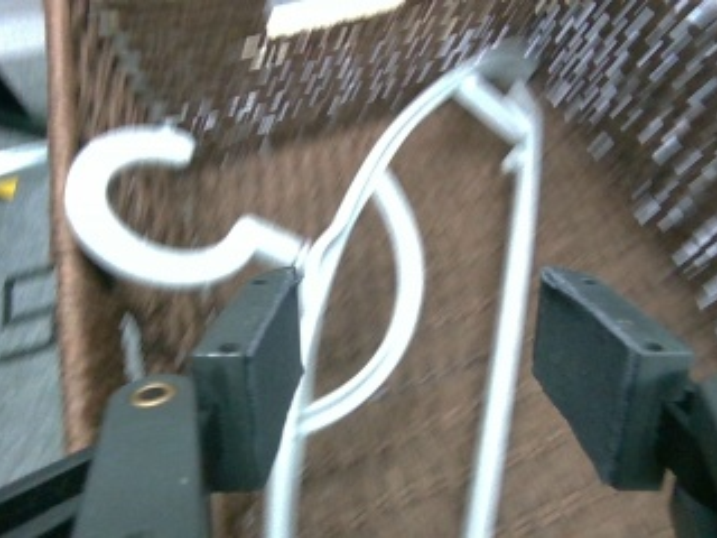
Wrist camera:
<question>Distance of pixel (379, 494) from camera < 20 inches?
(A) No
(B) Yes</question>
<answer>(B)</answer>
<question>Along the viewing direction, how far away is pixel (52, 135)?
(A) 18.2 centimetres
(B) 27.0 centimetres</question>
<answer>(A)</answer>
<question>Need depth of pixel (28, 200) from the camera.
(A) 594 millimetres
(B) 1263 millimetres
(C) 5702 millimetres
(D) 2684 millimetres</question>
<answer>(B)</answer>
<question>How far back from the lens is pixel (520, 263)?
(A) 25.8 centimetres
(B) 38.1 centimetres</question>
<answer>(A)</answer>
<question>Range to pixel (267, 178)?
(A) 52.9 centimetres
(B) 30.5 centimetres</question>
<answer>(B)</answer>
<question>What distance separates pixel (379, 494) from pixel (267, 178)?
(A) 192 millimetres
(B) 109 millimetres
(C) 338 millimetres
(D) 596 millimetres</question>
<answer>(A)</answer>
